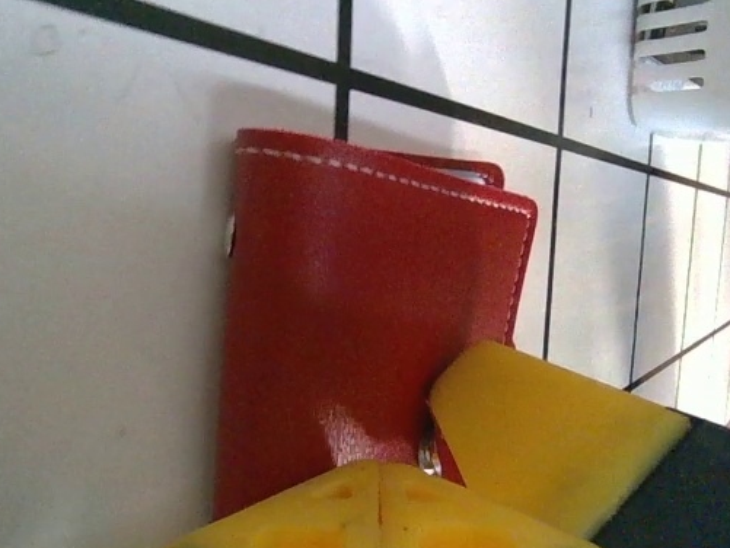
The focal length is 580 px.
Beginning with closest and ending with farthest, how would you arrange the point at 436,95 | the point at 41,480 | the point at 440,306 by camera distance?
the point at 41,480, the point at 440,306, the point at 436,95

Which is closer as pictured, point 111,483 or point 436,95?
point 111,483

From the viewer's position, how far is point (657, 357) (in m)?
0.30

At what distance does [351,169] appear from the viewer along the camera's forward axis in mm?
88

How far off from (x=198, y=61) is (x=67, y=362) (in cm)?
4.6

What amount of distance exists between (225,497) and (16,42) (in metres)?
0.07

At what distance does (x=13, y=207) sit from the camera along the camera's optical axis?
6.7 centimetres

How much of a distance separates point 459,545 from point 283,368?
0.04 m

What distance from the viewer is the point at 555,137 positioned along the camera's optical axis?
0.18 metres

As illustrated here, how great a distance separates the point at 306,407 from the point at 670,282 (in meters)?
0.28

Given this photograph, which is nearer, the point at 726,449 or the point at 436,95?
the point at 726,449

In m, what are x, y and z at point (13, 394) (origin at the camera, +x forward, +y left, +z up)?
(0.069, 0.043, -0.015)

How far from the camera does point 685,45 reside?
20.8cm

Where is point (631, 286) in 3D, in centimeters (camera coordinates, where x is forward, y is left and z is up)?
(25.3, -11.8, -0.6)

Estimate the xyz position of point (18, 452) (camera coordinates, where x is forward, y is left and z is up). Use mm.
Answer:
(70, 43, -22)

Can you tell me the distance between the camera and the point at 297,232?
0.09 meters

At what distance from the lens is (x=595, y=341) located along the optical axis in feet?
0.73

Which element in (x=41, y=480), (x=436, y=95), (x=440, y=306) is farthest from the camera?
(x=436, y=95)

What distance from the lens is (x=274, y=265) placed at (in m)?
0.09

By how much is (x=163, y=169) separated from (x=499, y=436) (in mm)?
66

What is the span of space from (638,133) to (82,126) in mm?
230

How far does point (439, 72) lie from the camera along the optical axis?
0.425 feet

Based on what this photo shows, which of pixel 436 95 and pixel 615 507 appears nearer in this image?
pixel 615 507
